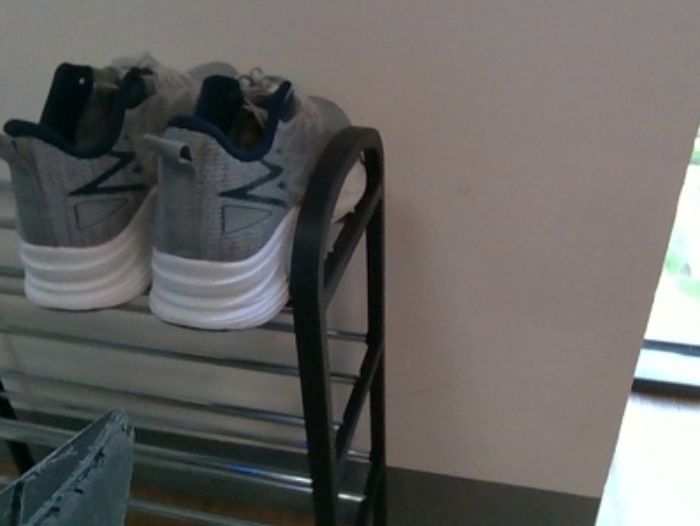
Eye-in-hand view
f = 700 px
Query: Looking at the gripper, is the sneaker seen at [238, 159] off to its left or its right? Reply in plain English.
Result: The sneaker seen at [238, 159] lies to the gripper's left.
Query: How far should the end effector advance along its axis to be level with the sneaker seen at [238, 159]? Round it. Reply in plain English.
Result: The remaining forward travel before the fingers are even with the sneaker seen at [238, 159] is 28 centimeters.
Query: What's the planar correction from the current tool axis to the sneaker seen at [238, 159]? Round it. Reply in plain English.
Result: The alignment correction needed for the sneaker seen at [238, 159] in gripper coordinates is 8 centimeters left and 6 centimeters down.
